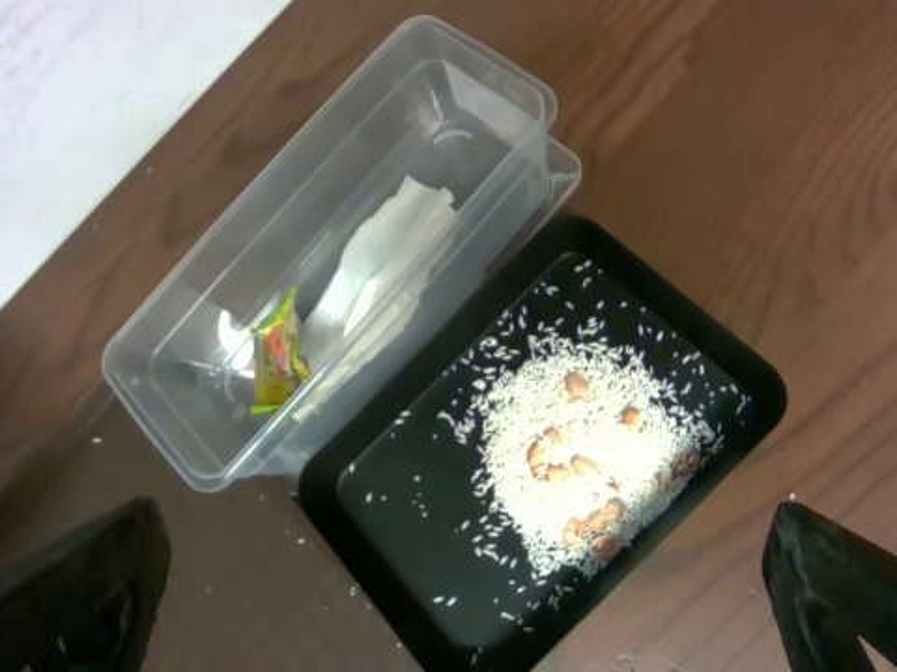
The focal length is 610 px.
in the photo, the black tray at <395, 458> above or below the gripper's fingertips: above
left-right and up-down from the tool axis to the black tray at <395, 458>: 4.6 centimeters to the left, then 18.8 centimeters down
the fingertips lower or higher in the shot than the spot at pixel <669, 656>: higher
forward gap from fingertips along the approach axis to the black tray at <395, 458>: 28.1 centimeters
